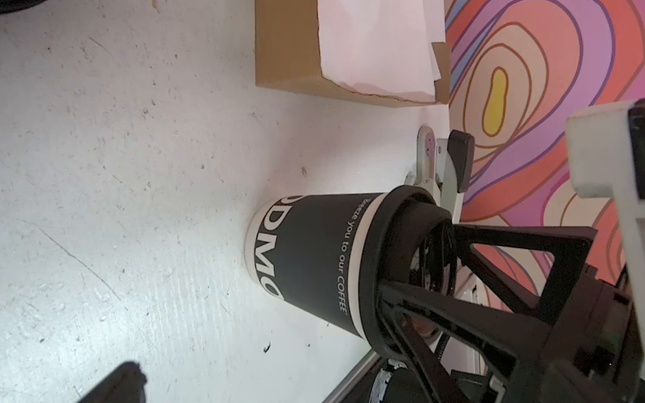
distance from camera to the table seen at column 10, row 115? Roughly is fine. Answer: 17 centimeters, roughly.
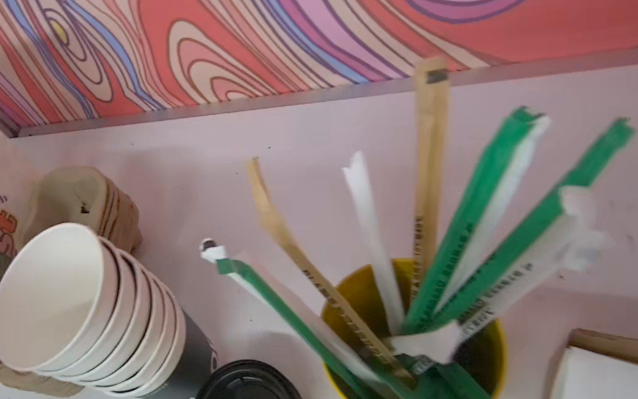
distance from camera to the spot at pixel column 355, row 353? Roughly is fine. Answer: 25 centimeters, roughly.
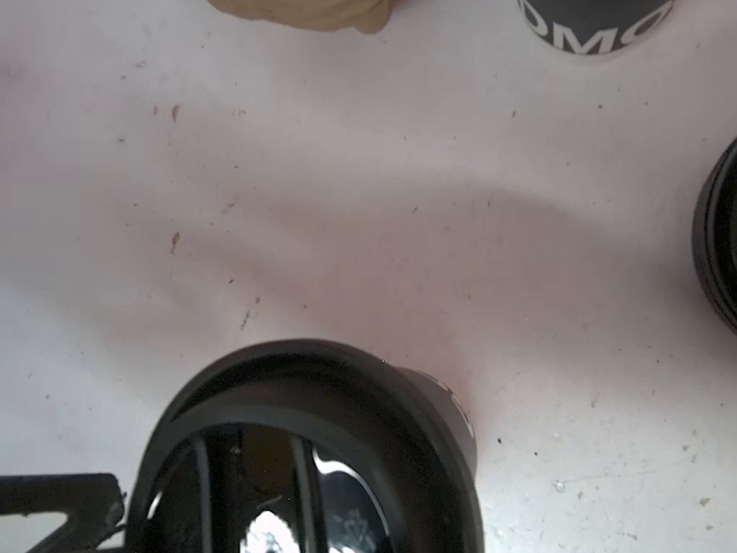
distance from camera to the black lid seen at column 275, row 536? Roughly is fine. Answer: 11 centimeters, roughly.
